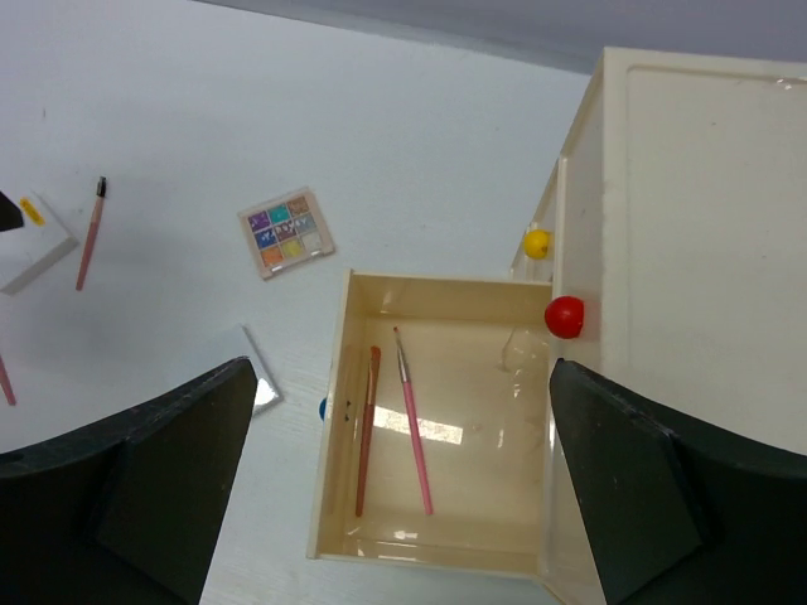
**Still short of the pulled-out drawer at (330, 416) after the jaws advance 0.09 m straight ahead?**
no

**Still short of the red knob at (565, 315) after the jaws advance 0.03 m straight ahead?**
yes

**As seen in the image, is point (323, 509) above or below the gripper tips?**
below

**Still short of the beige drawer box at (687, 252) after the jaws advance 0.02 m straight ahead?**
yes

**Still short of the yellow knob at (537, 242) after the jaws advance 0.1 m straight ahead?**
yes

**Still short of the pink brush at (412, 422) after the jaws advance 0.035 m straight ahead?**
yes

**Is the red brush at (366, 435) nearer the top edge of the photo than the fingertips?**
no

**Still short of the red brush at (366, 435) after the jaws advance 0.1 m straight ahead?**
no

